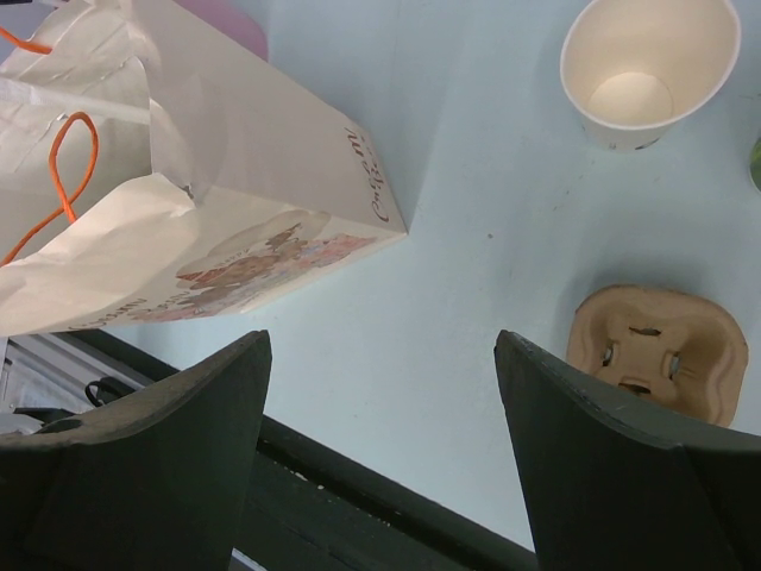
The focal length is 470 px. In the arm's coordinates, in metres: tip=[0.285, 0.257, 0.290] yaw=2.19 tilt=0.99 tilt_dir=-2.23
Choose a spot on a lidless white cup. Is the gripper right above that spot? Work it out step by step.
Lidless white cup: pixel (643, 62)
Where the gripper would land: (516, 319)
Error right in the image: about 0.099 m
Error up in the image: about 0.187 m
Image right, in the arm's axes = (cos(yaw), sin(yaw)) = (cos(2.19), sin(2.19)) = (-0.580, 0.814)
Image up, in the arm's axes = (-sin(yaw), cos(yaw)) = (-0.814, -0.580)
Move = error right * image right + error up * image up = 0.099 * (-0.580, 0.814) + 0.187 * (-0.814, -0.580) = (-0.210, -0.028) m
New position = tip + move = (0.285, 0.257) + (-0.210, -0.028) = (0.075, 0.229) m
Length of the move = sqrt((-0.210)^2 + (-0.028)^2) = 0.212 m
Lined up (within 0.02 m)? 0.212 >= 0.02, so no
